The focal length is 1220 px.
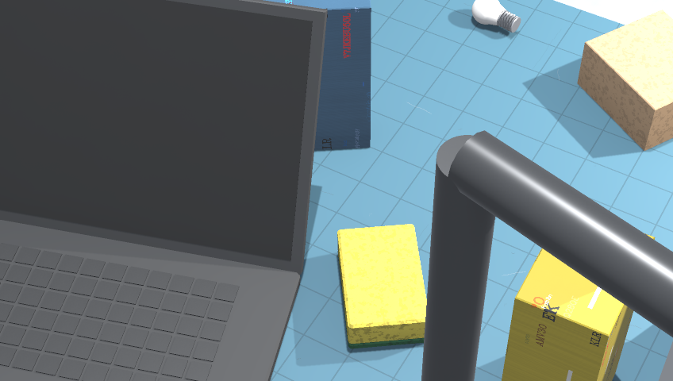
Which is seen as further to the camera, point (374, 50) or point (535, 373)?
point (374, 50)

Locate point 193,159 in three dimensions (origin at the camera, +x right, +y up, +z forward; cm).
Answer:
(-11.4, 2.5, 97.3)

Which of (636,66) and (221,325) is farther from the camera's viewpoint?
(636,66)

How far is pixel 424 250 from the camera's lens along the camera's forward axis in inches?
40.01

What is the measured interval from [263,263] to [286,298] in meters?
0.039

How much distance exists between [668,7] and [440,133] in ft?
3.890

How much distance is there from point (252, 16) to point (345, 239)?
19.6 centimetres

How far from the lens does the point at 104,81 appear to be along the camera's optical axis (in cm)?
96.7

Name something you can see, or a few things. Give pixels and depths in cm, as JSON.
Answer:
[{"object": "box", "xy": [563, 327], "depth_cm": 77.4}, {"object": "bulb", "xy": [494, 15], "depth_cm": 117.5}]

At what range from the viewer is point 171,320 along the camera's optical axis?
95.9cm

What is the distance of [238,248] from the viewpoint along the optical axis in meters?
0.992

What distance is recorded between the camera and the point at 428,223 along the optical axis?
103.5 centimetres

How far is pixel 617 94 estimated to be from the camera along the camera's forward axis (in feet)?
3.568

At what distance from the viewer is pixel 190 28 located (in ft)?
3.074

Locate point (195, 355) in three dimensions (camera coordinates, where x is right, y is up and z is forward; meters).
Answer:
(-0.108, -0.127, 0.938)

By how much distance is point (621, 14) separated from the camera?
2137mm

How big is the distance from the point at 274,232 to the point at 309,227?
0.197ft

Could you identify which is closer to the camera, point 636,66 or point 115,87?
point 115,87
